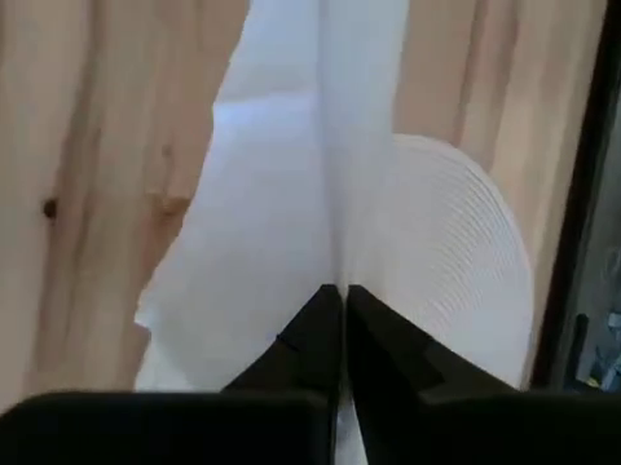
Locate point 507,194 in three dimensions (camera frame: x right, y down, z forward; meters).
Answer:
(0.168, -0.033, 0.360)

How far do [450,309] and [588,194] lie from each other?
218 mm

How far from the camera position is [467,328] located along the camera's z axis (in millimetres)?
352

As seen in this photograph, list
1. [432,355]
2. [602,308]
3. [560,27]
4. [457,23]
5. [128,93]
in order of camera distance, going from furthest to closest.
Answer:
[602,308] → [560,27] → [457,23] → [128,93] → [432,355]

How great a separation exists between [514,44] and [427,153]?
0.449 feet

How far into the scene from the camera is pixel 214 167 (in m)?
0.198

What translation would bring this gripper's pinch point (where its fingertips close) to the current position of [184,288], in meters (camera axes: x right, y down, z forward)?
(-0.069, 0.008, 0.091)

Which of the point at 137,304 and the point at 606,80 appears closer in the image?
the point at 137,304

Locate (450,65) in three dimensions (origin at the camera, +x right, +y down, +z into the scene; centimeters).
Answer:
(10.0, -11.9, 30.0)

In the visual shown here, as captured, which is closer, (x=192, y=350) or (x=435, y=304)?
(x=192, y=350)

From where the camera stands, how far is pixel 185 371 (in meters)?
0.201

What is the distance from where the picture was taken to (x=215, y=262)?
199 millimetres

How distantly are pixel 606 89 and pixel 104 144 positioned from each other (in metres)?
0.471

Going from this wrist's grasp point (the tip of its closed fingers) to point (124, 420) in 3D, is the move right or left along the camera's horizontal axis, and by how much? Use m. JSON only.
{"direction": "left", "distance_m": 0.024}

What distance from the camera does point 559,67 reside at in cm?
38.7

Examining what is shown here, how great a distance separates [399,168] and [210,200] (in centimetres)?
13.6

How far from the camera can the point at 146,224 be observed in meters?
0.193

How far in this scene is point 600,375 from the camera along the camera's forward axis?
2.656 metres

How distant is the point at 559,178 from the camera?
0.411 metres

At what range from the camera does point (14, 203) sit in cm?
16.2

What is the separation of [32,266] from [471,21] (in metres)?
0.318

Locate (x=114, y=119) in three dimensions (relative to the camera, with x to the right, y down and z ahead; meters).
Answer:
(-0.085, -0.049, 0.180)

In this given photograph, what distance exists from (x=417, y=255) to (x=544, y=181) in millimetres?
181

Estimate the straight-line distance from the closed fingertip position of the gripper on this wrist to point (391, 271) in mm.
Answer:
186

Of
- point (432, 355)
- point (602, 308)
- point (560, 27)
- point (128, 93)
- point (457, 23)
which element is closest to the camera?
point (432, 355)

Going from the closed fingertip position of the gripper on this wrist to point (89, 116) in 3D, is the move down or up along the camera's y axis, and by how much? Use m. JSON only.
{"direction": "up", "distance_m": 0.067}
